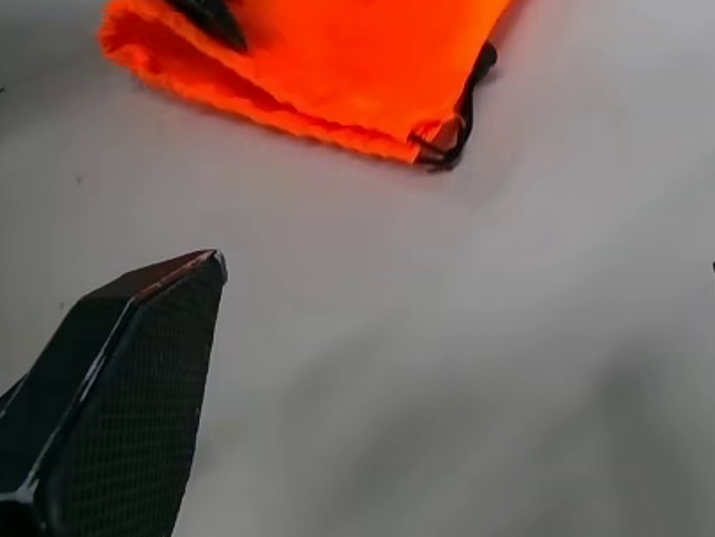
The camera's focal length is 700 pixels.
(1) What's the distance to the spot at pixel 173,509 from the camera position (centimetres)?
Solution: 8.3
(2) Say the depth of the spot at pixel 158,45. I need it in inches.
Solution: 9.8
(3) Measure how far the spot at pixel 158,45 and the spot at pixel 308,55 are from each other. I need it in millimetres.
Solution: 54
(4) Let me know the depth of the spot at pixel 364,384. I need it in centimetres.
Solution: 17.7
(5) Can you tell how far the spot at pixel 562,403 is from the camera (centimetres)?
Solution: 16.2
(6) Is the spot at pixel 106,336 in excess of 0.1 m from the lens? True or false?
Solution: False
